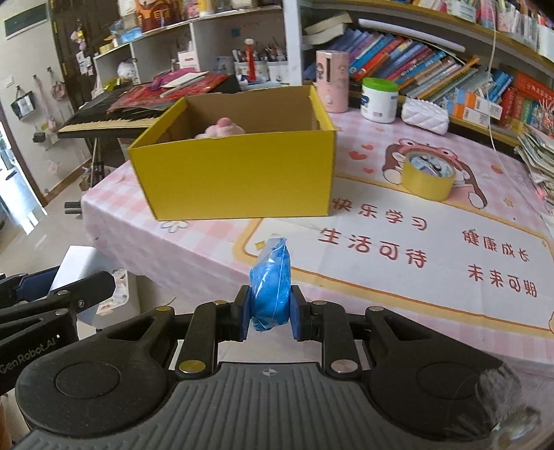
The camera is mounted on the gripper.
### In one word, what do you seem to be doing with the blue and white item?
Holding

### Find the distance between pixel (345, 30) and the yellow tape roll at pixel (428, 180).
Approximately 54.9 cm.

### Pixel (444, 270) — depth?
Approximately 25.4 cm.

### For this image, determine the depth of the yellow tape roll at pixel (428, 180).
Approximately 32.3 cm.

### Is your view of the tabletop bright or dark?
The tabletop is brightly lit and easy to see.

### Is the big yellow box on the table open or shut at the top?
The yellow box is open at the top.

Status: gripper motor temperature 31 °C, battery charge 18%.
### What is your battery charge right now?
18%

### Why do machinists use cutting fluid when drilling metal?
It cools and lubricates the drill bit, which helps it last longer and cut more cleanly.

